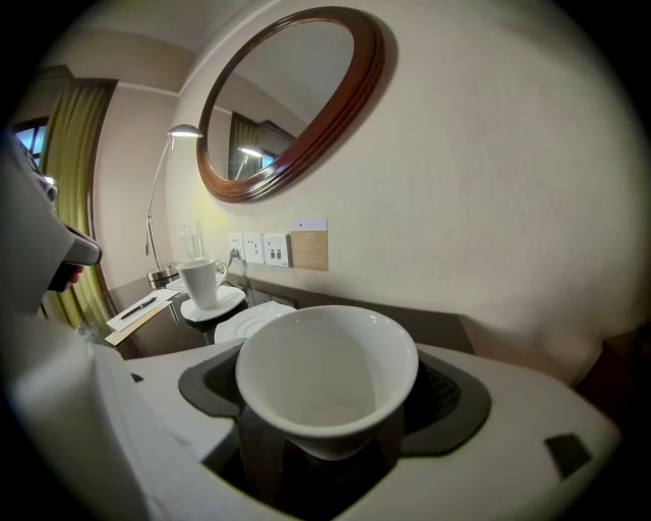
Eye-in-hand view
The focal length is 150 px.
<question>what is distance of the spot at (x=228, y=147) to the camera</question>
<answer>Looks like 1200 millimeters.</answer>
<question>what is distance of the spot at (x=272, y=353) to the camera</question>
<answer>Looks like 84 millimeters.</answer>
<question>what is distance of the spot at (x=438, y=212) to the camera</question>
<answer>Looks like 226 millimeters.</answer>
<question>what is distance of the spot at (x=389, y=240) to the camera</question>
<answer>Looks like 277 millimeters.</answer>
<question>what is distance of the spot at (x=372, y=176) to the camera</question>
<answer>Looks like 260 millimeters.</answer>
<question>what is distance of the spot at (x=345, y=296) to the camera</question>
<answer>Looks like 346 millimeters.</answer>
